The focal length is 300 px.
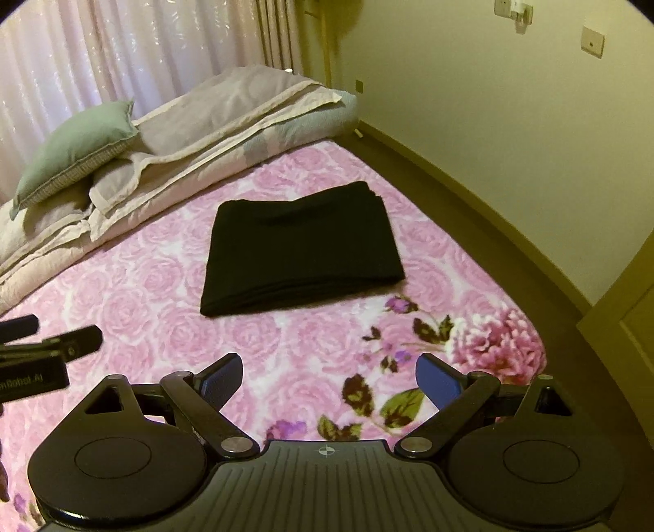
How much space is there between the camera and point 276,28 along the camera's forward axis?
4.654 feet

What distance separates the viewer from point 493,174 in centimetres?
114.0

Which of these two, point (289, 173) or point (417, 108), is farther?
point (417, 108)

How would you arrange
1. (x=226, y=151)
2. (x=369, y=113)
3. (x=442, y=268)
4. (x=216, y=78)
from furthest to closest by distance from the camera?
(x=369, y=113), (x=216, y=78), (x=226, y=151), (x=442, y=268)

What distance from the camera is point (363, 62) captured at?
1527 millimetres

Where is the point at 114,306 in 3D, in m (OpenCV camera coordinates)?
(-0.420, 0.058, 0.521)

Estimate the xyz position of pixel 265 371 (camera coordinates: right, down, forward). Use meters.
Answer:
(-0.073, 0.137, 0.424)

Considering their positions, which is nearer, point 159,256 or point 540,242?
point 159,256

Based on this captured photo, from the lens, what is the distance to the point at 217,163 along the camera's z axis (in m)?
0.683

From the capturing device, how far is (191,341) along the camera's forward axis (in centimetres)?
46.3

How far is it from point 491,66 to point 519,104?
0.194m

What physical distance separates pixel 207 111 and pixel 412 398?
800 millimetres

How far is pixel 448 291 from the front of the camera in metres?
0.469

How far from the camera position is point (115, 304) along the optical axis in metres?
0.525

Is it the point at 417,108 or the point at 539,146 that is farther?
the point at 417,108

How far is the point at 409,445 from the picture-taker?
5.5 centimetres

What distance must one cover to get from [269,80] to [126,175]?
1.630ft

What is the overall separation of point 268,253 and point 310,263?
0.255 ft

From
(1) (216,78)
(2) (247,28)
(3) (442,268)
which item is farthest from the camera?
(2) (247,28)

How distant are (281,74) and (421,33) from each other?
2.870 feet

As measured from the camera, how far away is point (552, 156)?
0.806 meters

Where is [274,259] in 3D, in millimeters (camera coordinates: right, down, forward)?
(-70, -34, 504)

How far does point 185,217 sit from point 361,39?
163.7 centimetres
